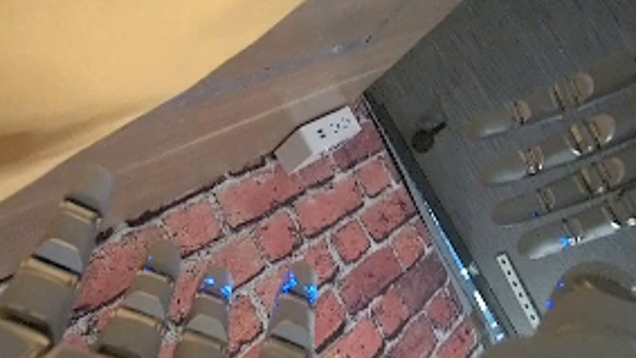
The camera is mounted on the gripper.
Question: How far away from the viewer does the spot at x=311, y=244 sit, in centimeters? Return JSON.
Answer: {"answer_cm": 82.5}

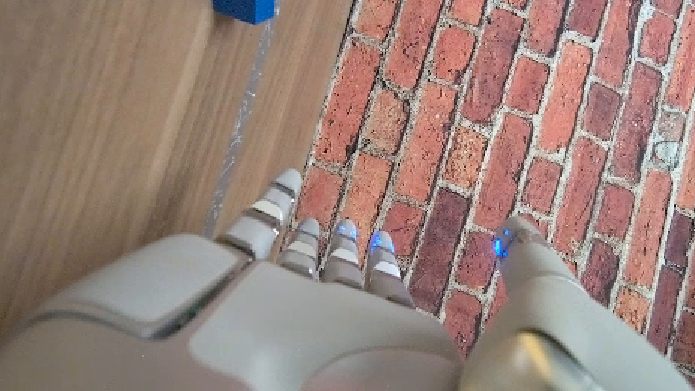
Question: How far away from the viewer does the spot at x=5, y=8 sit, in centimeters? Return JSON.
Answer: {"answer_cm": 10.6}

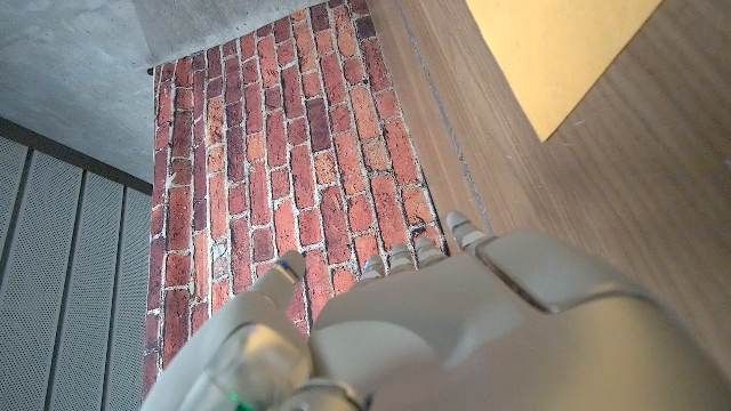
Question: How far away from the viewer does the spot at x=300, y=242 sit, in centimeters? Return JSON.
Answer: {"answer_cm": 66.0}

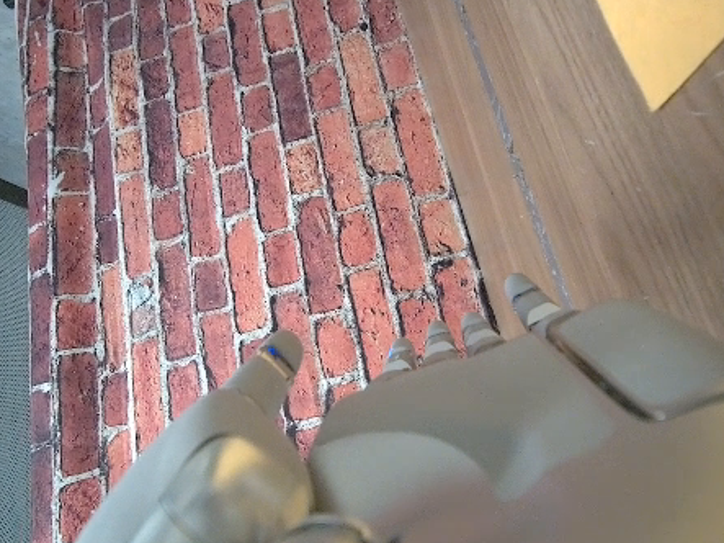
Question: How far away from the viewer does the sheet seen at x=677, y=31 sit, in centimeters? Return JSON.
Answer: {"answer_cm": 12.9}

